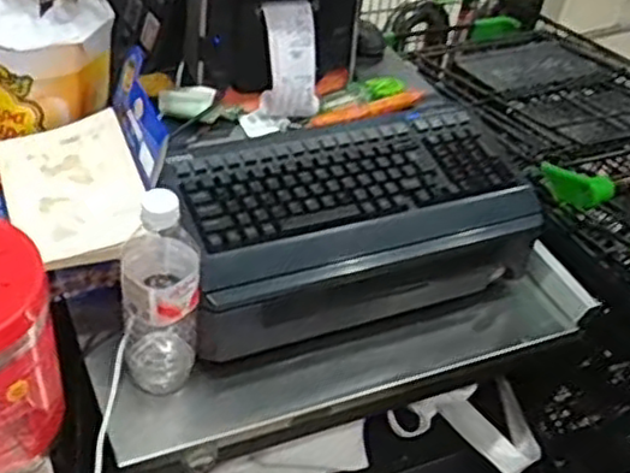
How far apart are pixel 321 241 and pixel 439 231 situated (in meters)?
0.138

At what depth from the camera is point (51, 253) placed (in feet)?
2.576

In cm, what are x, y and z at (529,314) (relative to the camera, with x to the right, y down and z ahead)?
(25.6, 9.4, 99.2)

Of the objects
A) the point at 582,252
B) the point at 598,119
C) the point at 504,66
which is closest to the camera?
the point at 582,252

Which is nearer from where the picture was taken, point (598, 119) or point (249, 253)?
point (249, 253)

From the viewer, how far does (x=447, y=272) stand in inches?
36.72

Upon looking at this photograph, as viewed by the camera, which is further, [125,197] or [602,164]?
[602,164]

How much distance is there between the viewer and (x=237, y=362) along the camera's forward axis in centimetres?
83.4

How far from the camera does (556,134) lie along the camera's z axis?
1.194 m

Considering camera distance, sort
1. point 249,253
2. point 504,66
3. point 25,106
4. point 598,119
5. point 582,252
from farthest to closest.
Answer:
point 504,66 → point 598,119 → point 582,252 → point 25,106 → point 249,253

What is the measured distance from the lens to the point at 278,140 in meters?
0.905

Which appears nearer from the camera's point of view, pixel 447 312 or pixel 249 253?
pixel 249 253

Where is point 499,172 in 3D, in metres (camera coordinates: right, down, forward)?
(0.206, -0.072, 0.928)

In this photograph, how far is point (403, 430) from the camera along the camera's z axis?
95.8cm

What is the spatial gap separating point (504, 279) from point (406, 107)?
0.775ft

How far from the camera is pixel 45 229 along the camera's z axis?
80.0 centimetres

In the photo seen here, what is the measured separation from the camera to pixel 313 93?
958 mm

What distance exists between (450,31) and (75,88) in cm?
113.3

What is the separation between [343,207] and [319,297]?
0.320 ft

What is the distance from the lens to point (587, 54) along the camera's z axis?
1.497m

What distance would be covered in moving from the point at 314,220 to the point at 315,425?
0.212 metres

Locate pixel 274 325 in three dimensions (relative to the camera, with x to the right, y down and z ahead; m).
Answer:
(-0.041, 0.090, 0.825)

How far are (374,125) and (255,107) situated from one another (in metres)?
0.142
